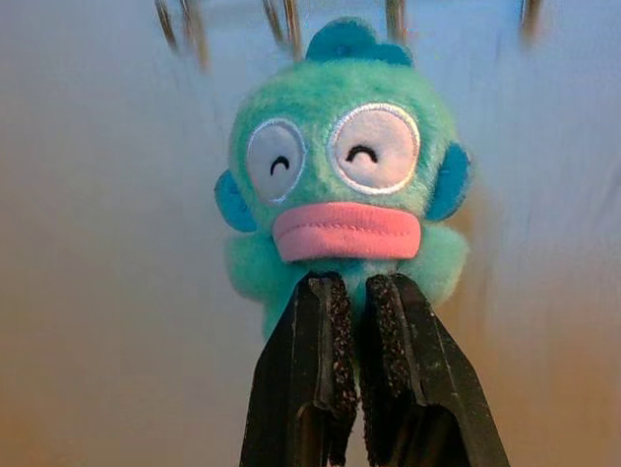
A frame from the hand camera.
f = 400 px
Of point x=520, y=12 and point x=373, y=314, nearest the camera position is point x=373, y=314.
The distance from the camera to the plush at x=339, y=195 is ninety-six millimetres.
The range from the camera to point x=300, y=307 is eighty millimetres.
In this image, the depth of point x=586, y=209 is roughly one hundred twenty-seven millimetres.
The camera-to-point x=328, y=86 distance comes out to one hundred one millimetres.
